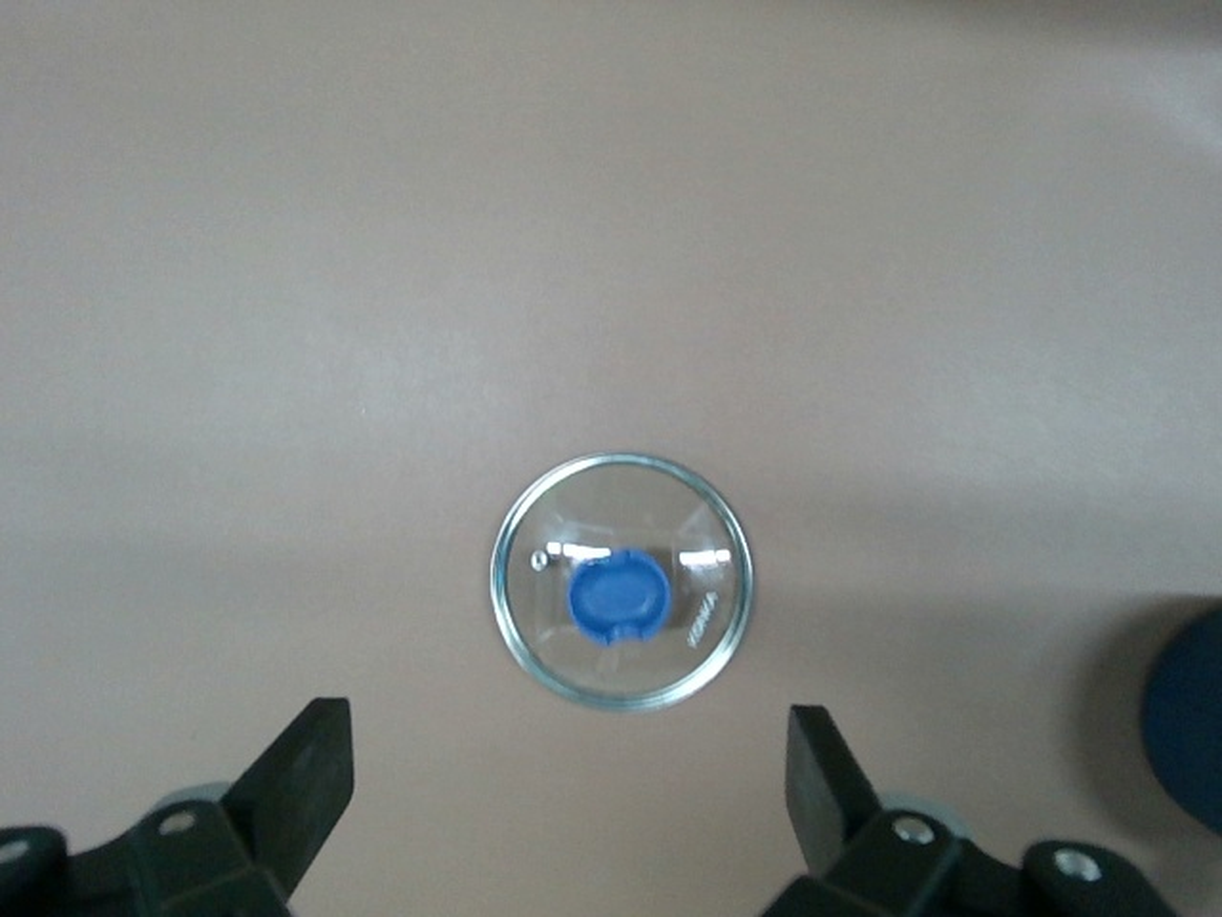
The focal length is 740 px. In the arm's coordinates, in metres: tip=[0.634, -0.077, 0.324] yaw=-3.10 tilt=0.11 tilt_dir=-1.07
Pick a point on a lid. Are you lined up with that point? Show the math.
Lid: at (623, 606)
Going straight down, the gripper lands at: (623, 573)
Error right in the picture ≈ 0.000 m
Error up in the picture ≈ -0.019 m
Picture right, in the arm's axes = (cos(yaw), sin(yaw)) = (cos(-3.10), sin(-3.10)) = (-0.999, -0.042)
Picture up, in the arm's axes = (-sin(yaw), cos(yaw)) = (0.042, -0.999)
Move = error right × picture right + error up × picture up = 0.000 × (-0.999, -0.042) + (-0.019) × (0.042, -0.999) = (-0.001, 0.019) m
Goal = tip + move = (0.634, -0.077) + (-0.001, 0.019) = (0.633, -0.058) m
Distance to move = √((-0.001)² + 0.019²) = 0.019 m
Lined up (within 0.02 m)? 0.019 < 0.02, so yes
